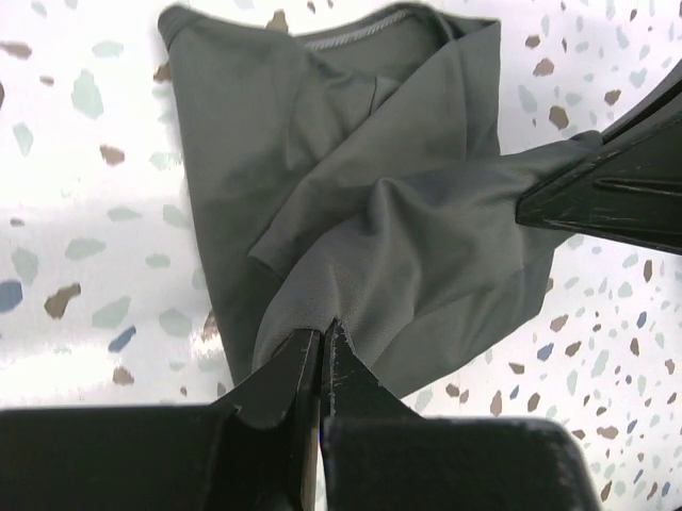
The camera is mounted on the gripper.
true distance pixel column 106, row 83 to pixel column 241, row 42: 6.9 cm
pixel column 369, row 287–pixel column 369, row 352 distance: 2.8 cm
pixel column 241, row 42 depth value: 21.4 cm
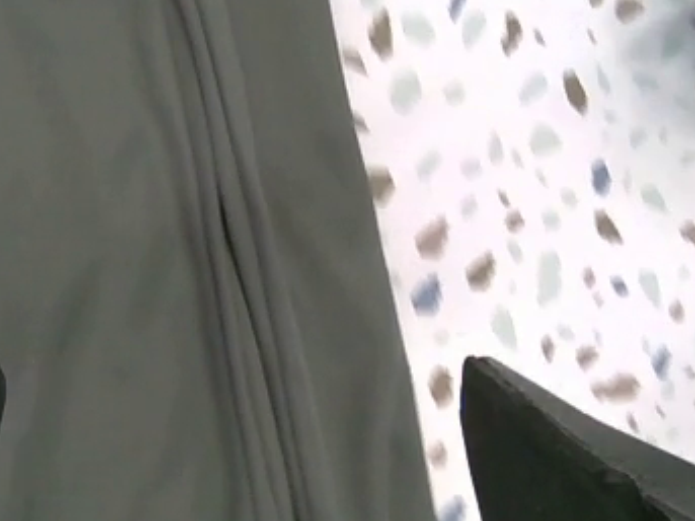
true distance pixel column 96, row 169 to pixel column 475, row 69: 18.8 cm
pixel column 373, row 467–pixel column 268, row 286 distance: 9.4 cm
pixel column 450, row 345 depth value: 37.3 cm
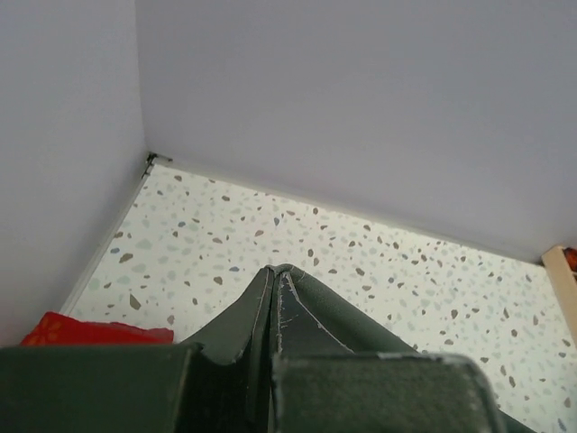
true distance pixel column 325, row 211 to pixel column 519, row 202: 44.0 cm
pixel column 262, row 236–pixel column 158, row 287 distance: 22.9 cm
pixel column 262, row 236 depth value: 74.1 cm
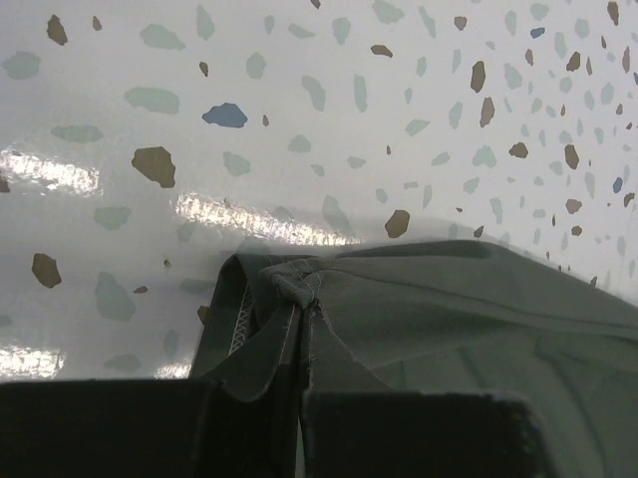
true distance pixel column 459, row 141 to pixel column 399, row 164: 5.0 cm
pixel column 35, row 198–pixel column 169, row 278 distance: 5.8 cm
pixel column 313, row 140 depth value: 19.7 cm
